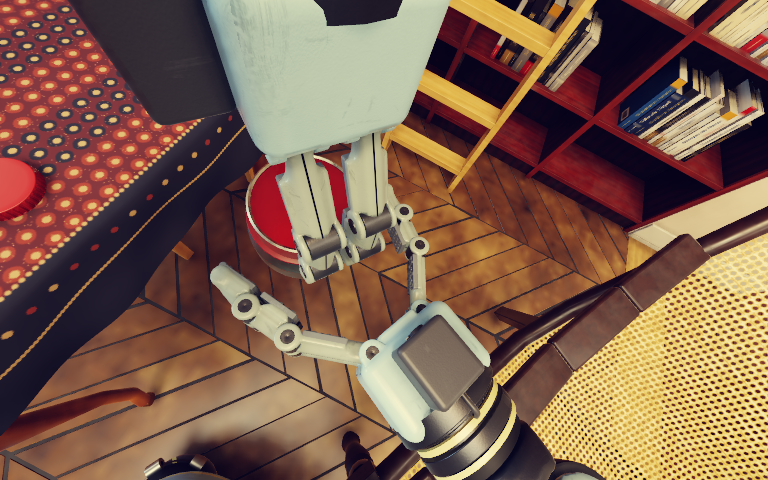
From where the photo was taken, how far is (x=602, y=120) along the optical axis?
3.768ft

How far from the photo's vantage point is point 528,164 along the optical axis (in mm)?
1475

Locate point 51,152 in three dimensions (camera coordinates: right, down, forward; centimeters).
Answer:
(-41.8, -11.0, 36.3)

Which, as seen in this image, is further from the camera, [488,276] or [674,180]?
[674,180]

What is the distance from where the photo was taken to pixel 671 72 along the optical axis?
1.008 metres

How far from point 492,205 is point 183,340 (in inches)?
54.00

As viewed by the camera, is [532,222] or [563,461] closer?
[563,461]

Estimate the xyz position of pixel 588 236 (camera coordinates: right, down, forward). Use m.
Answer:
(1.039, -0.018, 1.467)

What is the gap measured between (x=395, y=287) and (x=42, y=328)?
0.937 metres

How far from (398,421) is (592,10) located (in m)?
1.389

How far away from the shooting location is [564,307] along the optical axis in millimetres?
779

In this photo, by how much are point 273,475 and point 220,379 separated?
0.329 meters

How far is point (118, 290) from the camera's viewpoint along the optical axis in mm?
418

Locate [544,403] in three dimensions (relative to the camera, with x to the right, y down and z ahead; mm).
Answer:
(280, 285, 504)

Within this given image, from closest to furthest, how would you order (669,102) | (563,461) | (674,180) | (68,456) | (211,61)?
(211,61) → (563,461) → (68,456) → (669,102) → (674,180)

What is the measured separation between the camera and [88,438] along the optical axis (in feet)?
2.671

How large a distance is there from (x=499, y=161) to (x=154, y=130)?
148.6 cm

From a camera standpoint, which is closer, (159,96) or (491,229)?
(159,96)

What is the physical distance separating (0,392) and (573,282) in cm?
166.8

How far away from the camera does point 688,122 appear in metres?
1.040

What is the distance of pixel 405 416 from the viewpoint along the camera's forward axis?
14.9cm

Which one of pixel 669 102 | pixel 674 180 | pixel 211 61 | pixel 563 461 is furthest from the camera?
pixel 674 180

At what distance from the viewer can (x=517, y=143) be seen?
1.462 m
